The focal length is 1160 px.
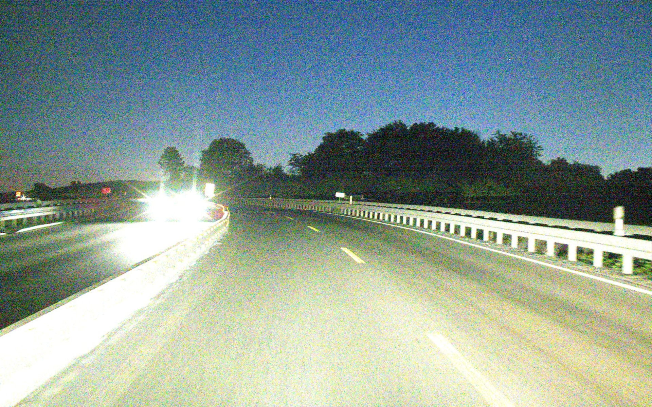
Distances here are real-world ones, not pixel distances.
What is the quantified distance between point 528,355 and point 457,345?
0.88 meters

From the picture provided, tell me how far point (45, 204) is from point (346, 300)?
31000mm

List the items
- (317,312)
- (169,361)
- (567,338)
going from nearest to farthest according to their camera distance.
(169,361)
(567,338)
(317,312)

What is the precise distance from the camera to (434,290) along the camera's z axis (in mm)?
17446

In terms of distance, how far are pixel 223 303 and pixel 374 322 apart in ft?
8.86

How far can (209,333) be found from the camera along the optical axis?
1195cm

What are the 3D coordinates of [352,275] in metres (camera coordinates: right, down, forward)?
(0.49, 1.31, 19.99)

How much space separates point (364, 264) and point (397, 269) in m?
1.59

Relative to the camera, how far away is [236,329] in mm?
12521

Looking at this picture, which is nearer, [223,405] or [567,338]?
[223,405]

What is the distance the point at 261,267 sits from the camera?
2178 centimetres

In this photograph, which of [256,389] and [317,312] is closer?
[256,389]

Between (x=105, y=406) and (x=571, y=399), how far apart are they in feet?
11.0

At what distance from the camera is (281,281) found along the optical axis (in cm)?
1845

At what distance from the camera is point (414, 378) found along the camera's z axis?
368 inches

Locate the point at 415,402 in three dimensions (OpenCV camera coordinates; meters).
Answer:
(0.65, 1.44, 8.31)

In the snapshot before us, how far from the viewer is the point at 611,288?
17.8 m

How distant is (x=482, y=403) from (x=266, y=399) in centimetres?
154

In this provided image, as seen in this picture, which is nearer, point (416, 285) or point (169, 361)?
point (169, 361)

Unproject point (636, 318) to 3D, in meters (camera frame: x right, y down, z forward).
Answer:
(3.73, 1.42, 13.85)

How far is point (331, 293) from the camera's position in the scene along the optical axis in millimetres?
16578

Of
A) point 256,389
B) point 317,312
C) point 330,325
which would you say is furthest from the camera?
point 317,312

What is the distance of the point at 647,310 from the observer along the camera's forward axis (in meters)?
14.8
